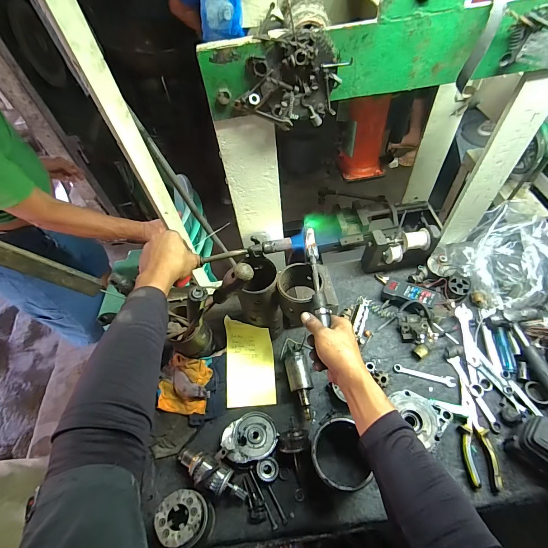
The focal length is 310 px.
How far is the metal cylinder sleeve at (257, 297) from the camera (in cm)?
67.0
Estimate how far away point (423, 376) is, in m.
0.674
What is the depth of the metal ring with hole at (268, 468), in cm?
60.2
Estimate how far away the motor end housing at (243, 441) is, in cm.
63.0
